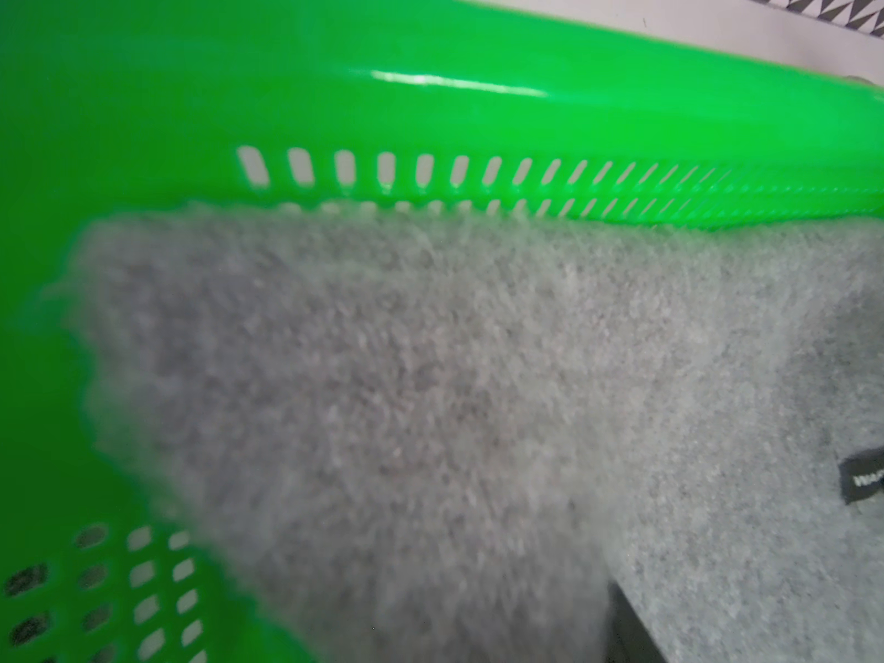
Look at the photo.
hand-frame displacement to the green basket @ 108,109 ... left by 5.7 centimeters, then up by 9.2 centimeters, then forward by 0.3 centimeters
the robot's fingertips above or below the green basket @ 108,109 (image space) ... below
